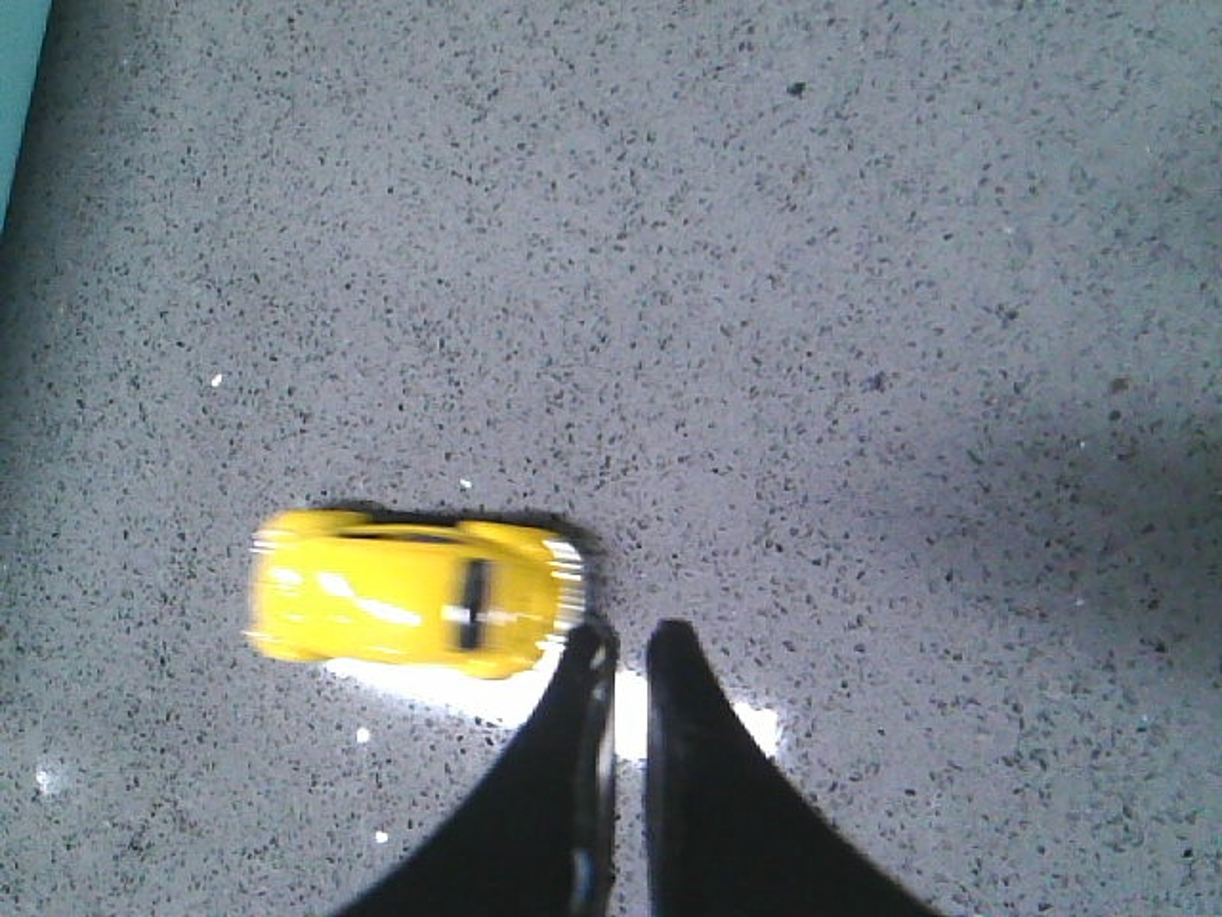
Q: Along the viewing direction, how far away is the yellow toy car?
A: 26.3cm
